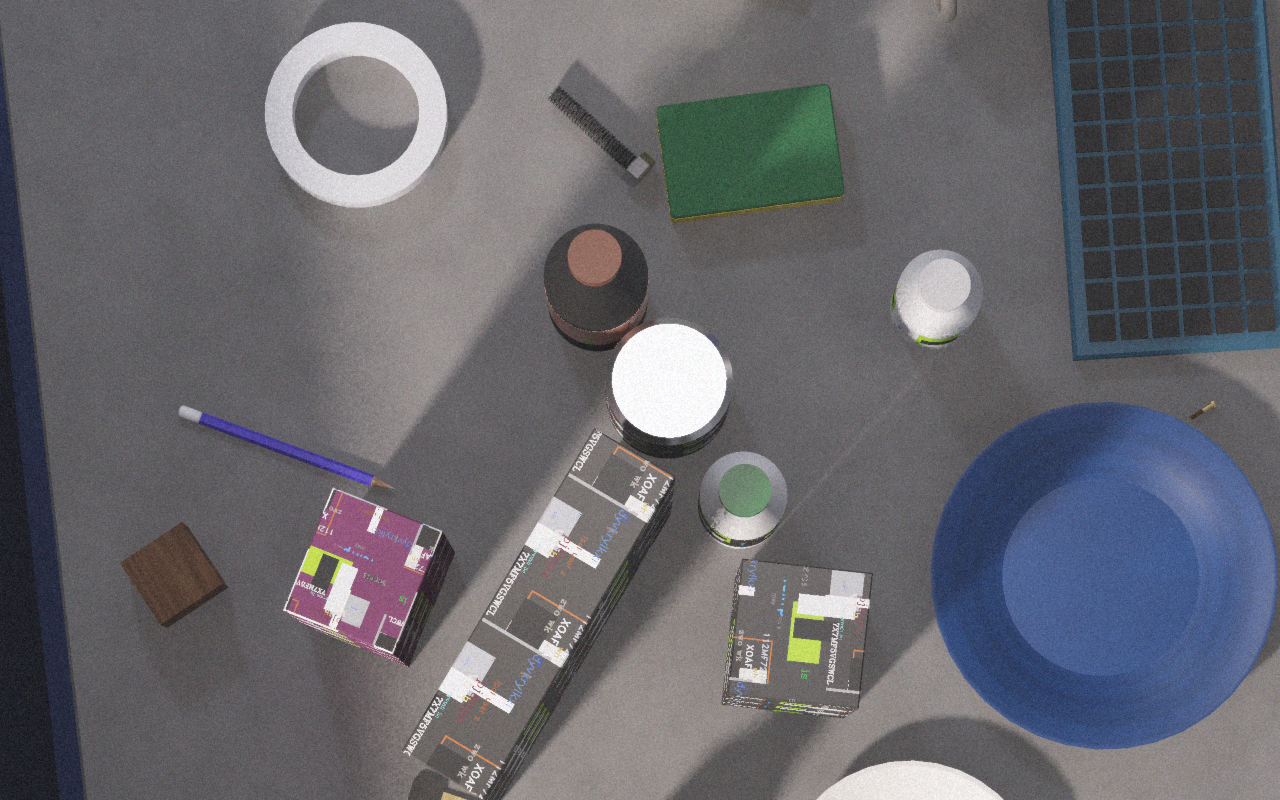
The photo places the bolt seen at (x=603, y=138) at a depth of 9.8 ft.
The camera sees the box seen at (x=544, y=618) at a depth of 8.8 ft.
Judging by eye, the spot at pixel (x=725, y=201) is 9.8 ft from the camera.
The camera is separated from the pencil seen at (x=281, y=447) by 9.8 ft.
